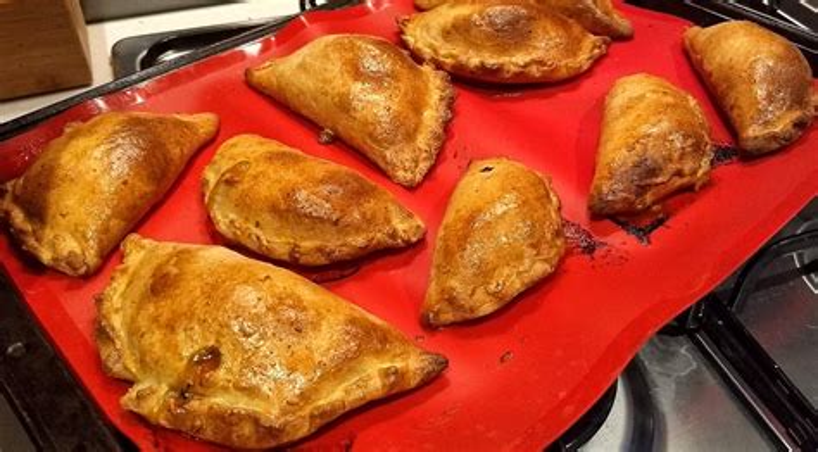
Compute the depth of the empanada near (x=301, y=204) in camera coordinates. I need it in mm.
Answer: In camera coordinates, the empanada near (x=301, y=204) has a depth of 708 millimetres.
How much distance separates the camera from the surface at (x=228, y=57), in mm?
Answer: The surface at (x=228, y=57) has a depth from the camera of 825 millimetres.
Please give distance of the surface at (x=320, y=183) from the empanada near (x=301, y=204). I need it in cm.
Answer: Between the surface at (x=320, y=183) and the empanada near (x=301, y=204), the distance is 1.7 centimetres.
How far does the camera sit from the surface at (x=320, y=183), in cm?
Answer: In camera coordinates, the surface at (x=320, y=183) has a depth of 71.7 centimetres.
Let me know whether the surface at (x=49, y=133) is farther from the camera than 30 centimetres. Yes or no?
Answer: Yes
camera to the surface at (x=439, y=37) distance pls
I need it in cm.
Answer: The surface at (x=439, y=37) has a depth from the camera of 83.7 centimetres.
